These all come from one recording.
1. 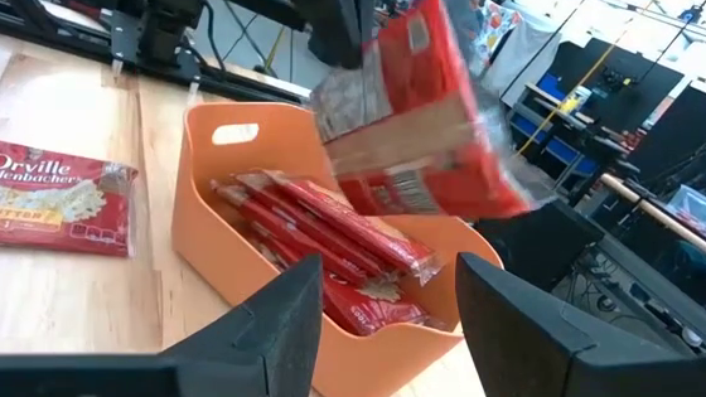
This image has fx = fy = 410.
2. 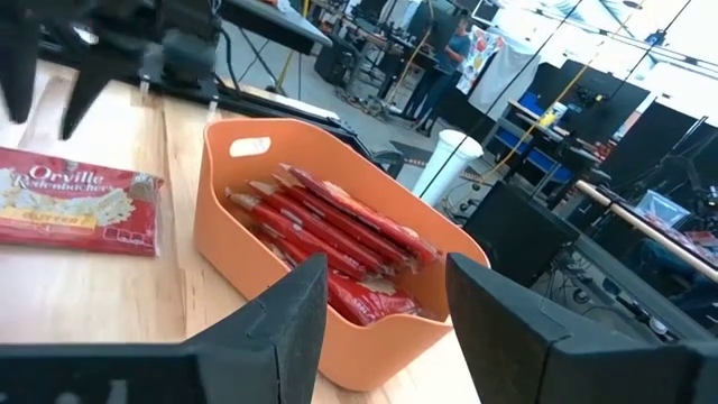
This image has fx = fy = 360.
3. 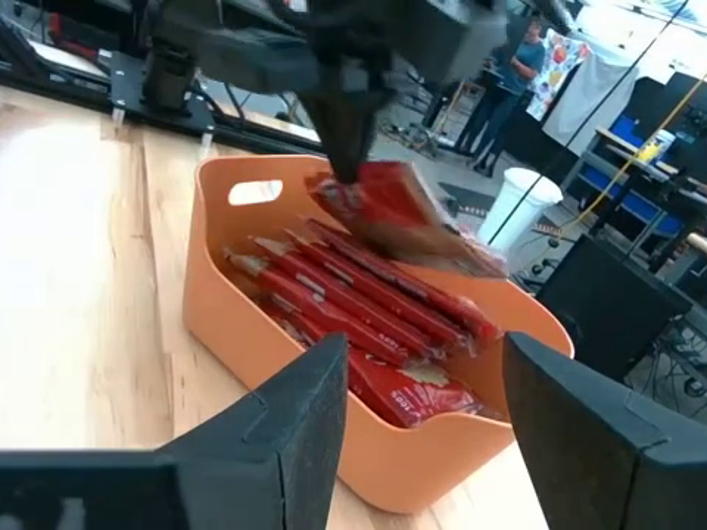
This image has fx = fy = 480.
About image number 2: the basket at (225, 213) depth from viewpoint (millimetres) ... 297
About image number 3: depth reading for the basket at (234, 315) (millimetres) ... 311
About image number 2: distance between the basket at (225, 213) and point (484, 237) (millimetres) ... 2717
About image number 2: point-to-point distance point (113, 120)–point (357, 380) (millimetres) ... 447
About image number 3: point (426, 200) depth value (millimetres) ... 313
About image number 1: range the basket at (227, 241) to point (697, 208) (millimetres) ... 3385
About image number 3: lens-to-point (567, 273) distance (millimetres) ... 2692
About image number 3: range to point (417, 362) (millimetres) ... 341
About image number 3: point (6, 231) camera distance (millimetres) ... 378
